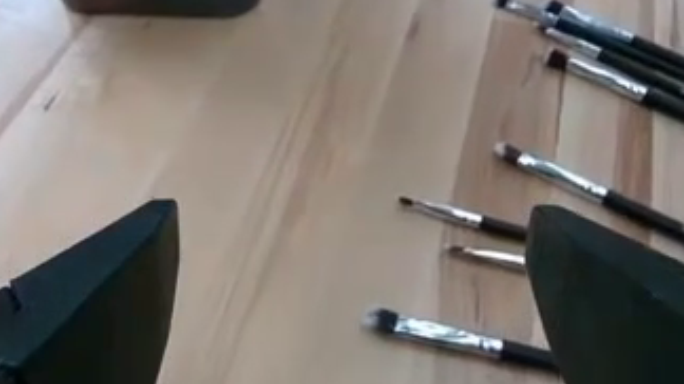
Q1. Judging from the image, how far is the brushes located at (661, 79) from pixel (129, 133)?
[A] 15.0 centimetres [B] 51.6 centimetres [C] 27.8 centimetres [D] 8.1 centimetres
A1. C

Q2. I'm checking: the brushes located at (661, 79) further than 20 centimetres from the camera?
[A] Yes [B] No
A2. A

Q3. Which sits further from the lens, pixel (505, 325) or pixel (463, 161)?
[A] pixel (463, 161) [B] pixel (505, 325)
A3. A

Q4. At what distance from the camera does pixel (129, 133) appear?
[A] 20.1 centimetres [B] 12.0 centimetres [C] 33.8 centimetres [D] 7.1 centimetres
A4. C

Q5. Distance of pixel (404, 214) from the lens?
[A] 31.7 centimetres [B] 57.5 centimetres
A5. A

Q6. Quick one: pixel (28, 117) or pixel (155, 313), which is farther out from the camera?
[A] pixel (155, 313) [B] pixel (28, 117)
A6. B

